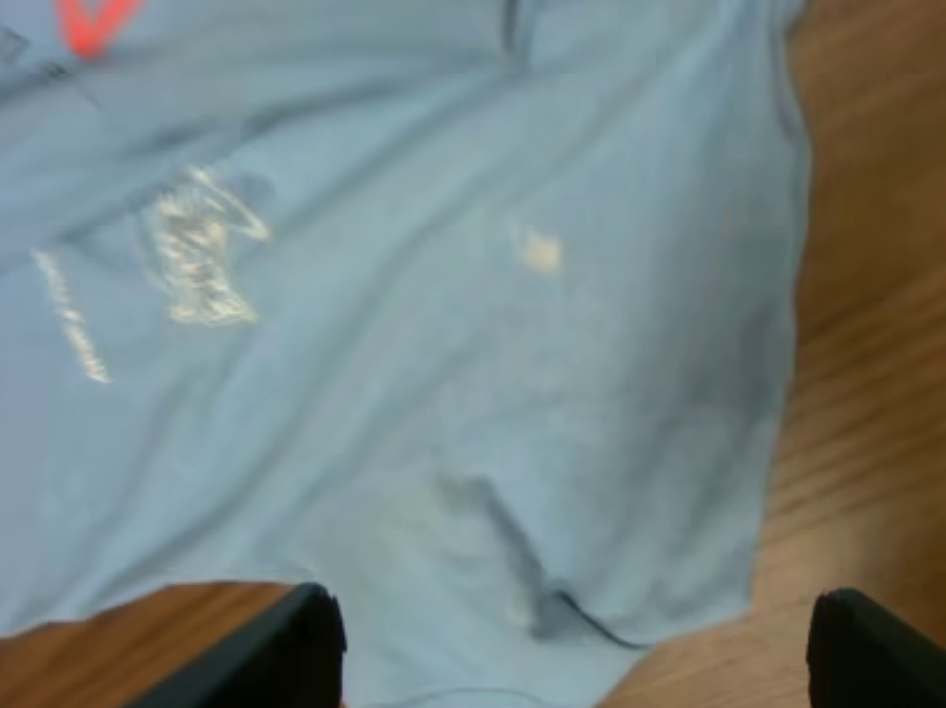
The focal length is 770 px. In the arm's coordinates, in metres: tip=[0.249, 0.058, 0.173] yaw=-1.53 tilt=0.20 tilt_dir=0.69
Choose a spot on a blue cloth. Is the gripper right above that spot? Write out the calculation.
Blue cloth: at (307, 264)
Spot straight below the gripper: (639, 303)
Offset right in the image ≈ -0.126 m
Offset up in the image ≈ 0.010 m
Image right, in the arm's axes = (cos(yaw), sin(yaw)) = (cos(-1.53), sin(-1.53)) = (0.041, -0.999)
Image up, in the arm's axes = (-sin(yaw), cos(yaw)) = (0.999, 0.041)
Move = offset right · image right + offset up · image up = -0.126 · (0.041, -0.999) + 0.010 · (0.999, 0.041) = (0.005, 0.126) m
Target = tip + move = (0.249, 0.058) + (0.005, 0.126) = (0.254, 0.184) m
Length of the move = √(0.005² + 0.126²) = 0.126 m
Lined up (within 0.02 m)? 0.126 ≥ 0.02, so no
